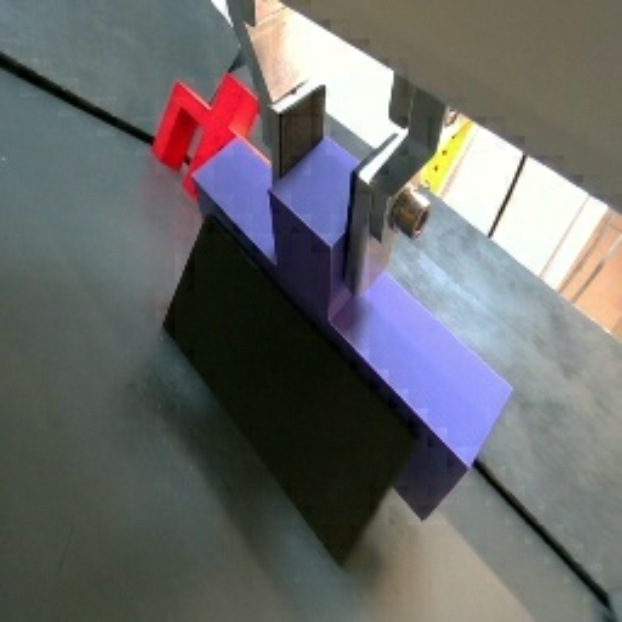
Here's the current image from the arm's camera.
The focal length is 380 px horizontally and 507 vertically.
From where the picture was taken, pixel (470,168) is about 52.9 centimeters away.
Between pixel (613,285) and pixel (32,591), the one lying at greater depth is pixel (613,285).
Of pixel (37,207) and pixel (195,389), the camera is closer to pixel (195,389).
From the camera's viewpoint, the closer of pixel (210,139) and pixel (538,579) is pixel (538,579).
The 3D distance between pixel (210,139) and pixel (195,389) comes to 27.5 centimeters.
